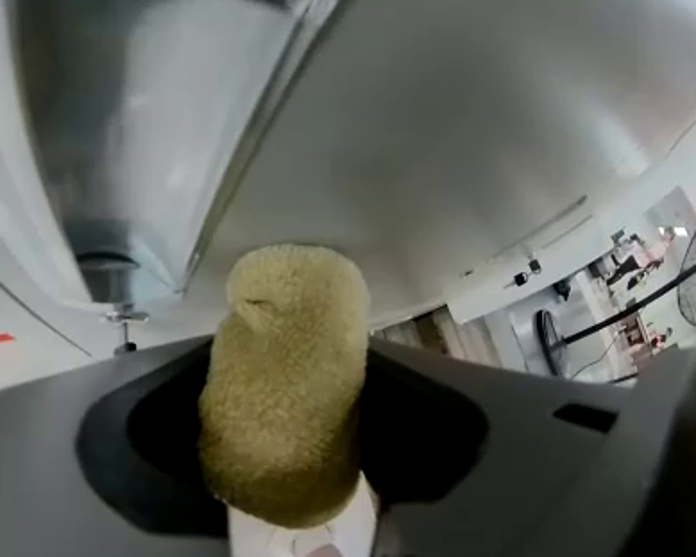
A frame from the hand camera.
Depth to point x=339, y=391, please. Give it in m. Around 0.090 m.
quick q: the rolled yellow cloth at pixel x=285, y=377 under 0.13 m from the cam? yes
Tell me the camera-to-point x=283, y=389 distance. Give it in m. Maybe 0.081 m.
